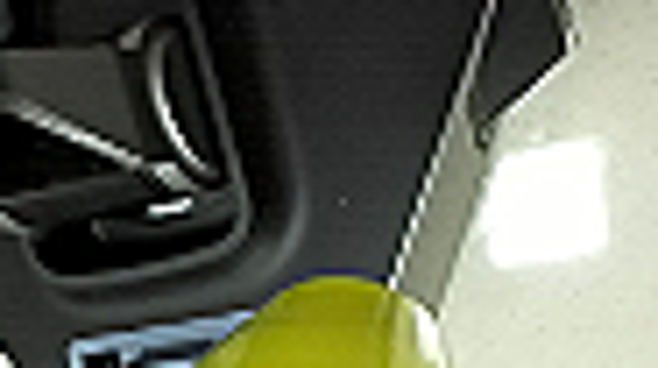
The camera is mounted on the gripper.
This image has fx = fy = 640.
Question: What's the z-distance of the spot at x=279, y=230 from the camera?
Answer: 464mm from the camera.

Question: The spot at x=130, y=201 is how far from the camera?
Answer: I'd estimate 484mm.

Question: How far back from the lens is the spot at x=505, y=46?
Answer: Roughly 446mm.

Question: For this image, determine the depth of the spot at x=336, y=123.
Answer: 453mm from the camera.

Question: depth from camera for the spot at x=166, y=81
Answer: It's roughly 424mm from the lens.

